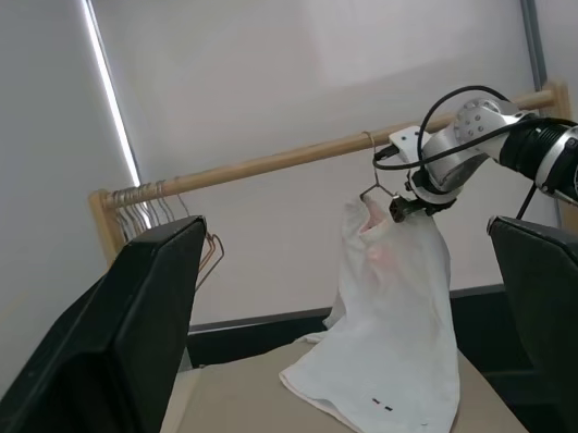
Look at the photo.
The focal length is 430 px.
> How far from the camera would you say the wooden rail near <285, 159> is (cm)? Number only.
75
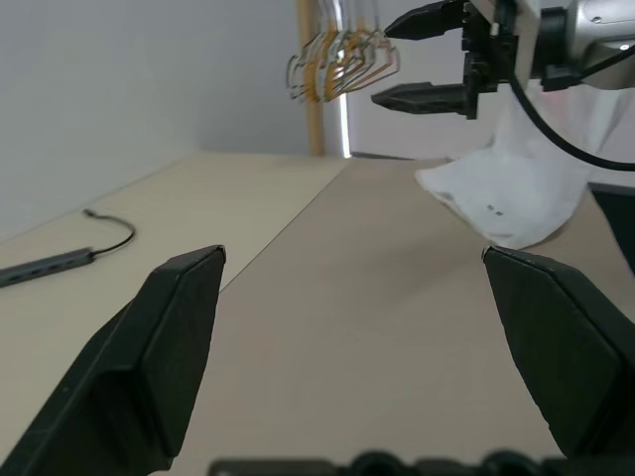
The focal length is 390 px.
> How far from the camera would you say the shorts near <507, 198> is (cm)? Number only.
54
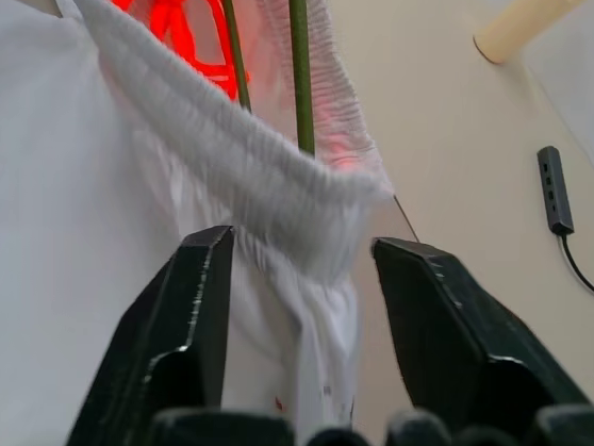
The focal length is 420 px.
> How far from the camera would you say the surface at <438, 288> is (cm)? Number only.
7
